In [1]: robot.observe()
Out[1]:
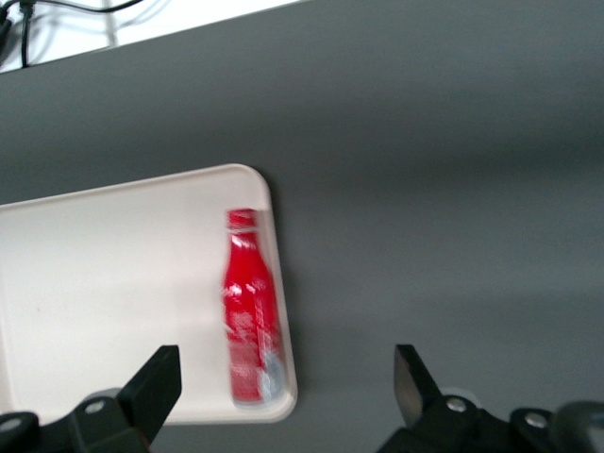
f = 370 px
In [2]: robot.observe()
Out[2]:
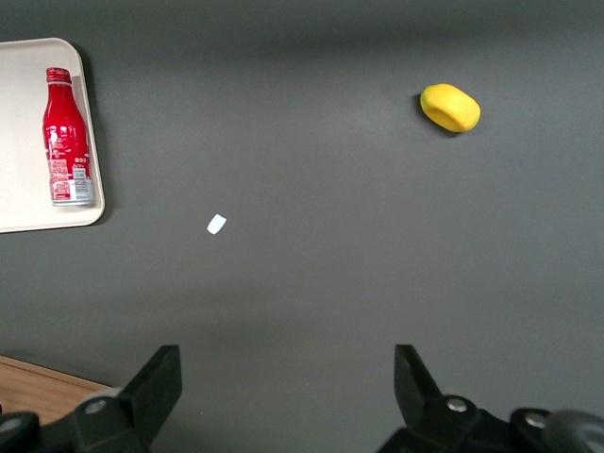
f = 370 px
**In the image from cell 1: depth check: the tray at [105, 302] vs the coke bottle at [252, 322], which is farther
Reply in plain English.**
Ranking the tray at [105, 302] and the coke bottle at [252, 322] by depth, the farther comes out as the tray.

